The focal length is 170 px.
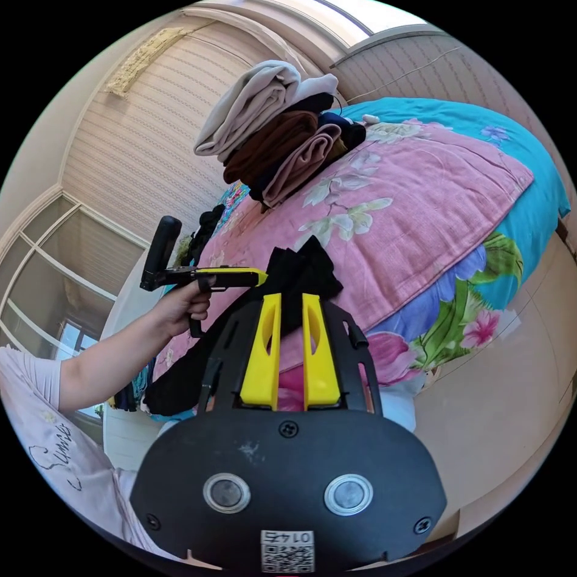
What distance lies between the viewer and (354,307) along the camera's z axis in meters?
0.193

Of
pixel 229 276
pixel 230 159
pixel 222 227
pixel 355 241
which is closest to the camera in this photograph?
pixel 355 241

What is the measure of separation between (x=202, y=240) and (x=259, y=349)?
1.226 metres

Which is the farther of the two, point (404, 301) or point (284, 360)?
point (284, 360)

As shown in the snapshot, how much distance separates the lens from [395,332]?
6.35 inches

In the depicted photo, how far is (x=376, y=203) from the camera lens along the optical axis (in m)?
0.218

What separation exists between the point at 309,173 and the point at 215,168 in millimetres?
1834

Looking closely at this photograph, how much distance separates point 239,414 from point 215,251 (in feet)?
2.631

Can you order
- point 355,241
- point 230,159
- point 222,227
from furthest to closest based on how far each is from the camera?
point 222,227 > point 230,159 > point 355,241

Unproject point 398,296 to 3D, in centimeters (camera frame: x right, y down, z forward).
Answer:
(11.8, 0.8, 16.1)

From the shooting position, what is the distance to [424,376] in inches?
15.54

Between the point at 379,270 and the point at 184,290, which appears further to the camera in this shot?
the point at 184,290

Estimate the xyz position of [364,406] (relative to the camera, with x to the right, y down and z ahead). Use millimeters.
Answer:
(29, 44, 51)

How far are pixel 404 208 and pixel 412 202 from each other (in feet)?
0.051

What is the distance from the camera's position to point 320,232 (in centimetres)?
28.3

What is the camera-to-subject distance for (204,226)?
43.26 inches

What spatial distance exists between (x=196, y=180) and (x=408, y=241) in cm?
224.6

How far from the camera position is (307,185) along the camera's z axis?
40.7 centimetres

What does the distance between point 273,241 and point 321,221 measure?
130 millimetres

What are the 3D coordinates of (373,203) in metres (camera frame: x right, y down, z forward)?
(0.127, -0.129, 0.222)

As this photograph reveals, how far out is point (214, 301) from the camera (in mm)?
480

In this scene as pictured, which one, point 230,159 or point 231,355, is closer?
point 231,355

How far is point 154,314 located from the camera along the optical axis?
238 millimetres
